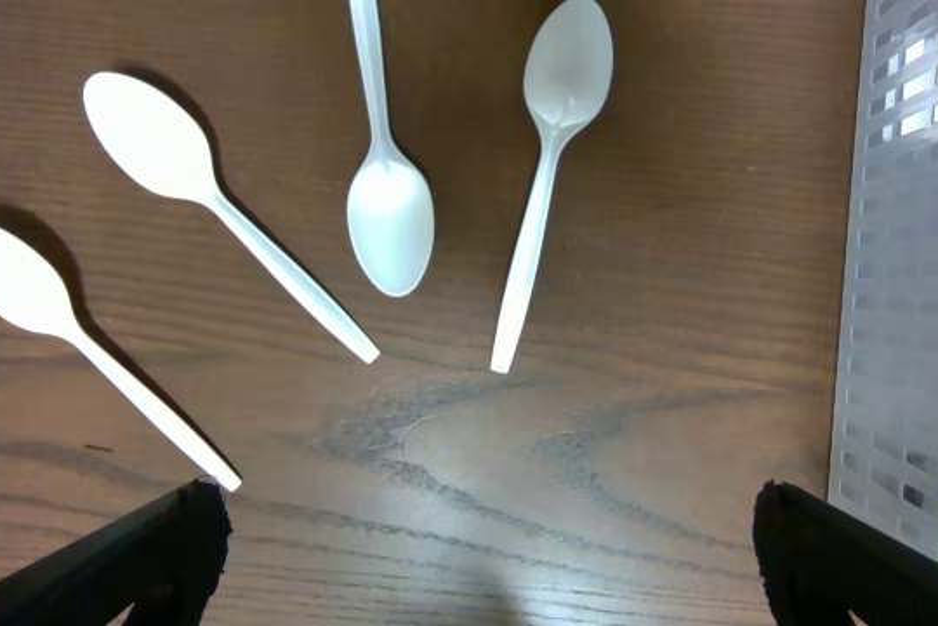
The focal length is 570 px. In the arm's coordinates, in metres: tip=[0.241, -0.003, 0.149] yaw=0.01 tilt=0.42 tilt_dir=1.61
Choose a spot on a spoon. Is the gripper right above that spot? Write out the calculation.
Spoon: pixel (150, 133)
Where the gripper would land: (486, 376)
Error right in the picture ≈ -0.148 m
Error up in the picture ≈ 0.105 m
Picture right, in the arm's axes = (cos(yaw), sin(yaw)) = (cos(0.01), sin(0.01)) = (1.000, 0.010)
Picture up, in the arm's axes = (-sin(yaw), cos(yaw)) = (-0.010, 1.000)
Move = error right × picture right + error up × picture up = -0.148 × (1.000, 0.010) + 0.105 × (-0.010, 1.000) = (-0.149, 0.104) m
New position = tip + move = (0.241, -0.003) + (-0.149, 0.104) = (0.092, 0.101) m
Distance to move = √((-0.149)² + 0.104²) = 0.182 m
Lined up (within 0.02 m)? 0.182 ≥ 0.02, so no
